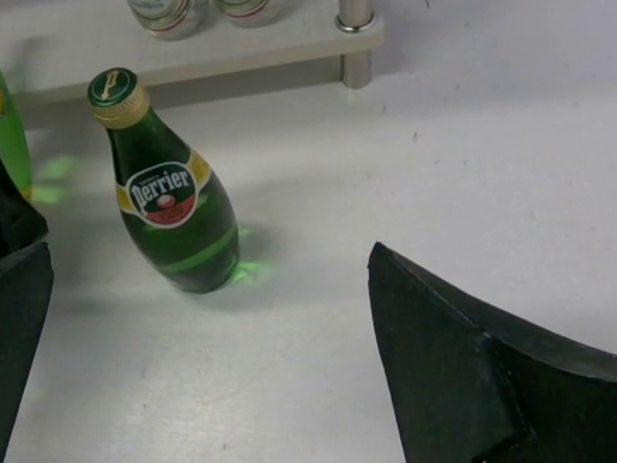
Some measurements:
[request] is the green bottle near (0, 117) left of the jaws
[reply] yes
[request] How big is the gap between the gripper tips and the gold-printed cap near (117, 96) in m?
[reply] 0.134
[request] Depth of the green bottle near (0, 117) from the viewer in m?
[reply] 0.390
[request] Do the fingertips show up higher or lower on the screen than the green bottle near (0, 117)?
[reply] lower
